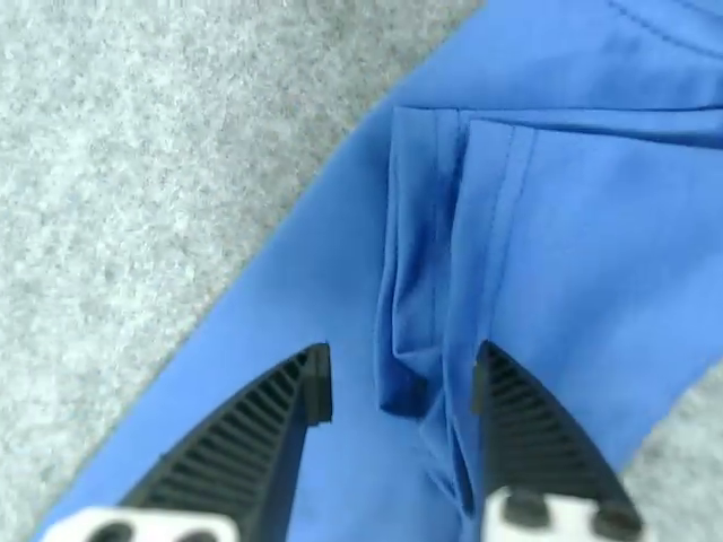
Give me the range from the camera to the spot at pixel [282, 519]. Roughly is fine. about 10 centimeters
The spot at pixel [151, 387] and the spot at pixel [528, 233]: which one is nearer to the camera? the spot at pixel [528, 233]
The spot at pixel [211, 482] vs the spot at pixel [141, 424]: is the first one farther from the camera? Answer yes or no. no
